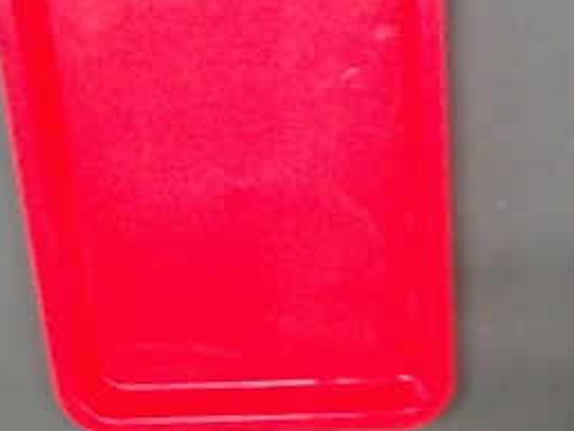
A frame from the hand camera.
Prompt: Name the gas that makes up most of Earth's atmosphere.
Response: Nitrogen

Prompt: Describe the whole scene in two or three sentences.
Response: A bright red tray with rounded corners and a raised rim fills most of the view, with its upper end cut off by the top of the photo. It is empty, with a few faint marks and shiny highlights on it. Plain grey surface shows on both sides.

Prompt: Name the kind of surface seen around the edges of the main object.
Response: A plain grey surface

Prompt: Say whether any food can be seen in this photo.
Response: No, there's no food in view.

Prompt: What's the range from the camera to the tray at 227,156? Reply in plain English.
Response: About 0.562 m from the camera.

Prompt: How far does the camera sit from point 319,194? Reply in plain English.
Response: The camera is 0.559 m from point 319,194.

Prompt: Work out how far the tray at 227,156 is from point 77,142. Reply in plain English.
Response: About 0.096 m apart.

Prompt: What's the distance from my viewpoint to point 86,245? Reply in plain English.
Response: 0.588 m from the camera.

